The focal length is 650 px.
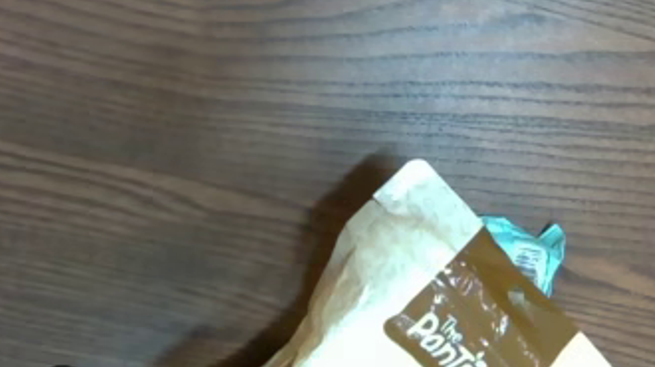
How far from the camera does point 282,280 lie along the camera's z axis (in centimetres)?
33.8

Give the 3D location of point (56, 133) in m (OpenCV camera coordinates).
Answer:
(-0.127, -0.024, 0.325)

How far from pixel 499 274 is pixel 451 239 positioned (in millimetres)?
27

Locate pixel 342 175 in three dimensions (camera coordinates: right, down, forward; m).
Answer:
(0.009, -0.004, 0.330)

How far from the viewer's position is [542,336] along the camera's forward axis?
11.06 inches

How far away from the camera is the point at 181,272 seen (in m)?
0.336

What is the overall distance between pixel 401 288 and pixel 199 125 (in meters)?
0.130

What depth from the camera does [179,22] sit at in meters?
0.318

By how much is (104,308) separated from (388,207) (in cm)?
15.7

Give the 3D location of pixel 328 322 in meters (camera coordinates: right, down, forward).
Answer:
(0.001, 0.059, 0.275)

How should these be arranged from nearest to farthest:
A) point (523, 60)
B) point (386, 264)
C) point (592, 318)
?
point (386, 264) < point (523, 60) < point (592, 318)

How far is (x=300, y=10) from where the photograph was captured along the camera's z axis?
31.8 cm

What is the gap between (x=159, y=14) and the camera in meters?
0.317

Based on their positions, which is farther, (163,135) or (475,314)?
(163,135)

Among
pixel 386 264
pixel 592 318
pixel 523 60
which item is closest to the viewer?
pixel 386 264

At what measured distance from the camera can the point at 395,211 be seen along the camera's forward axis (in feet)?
0.918

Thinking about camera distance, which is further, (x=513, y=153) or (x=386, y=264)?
(x=513, y=153)

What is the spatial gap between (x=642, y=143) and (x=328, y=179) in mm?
170

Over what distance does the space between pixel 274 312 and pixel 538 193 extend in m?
0.152

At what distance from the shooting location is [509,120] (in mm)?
328

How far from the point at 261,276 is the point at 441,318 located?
0.105m

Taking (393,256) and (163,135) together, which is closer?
(393,256)

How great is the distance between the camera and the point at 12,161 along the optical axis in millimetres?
326
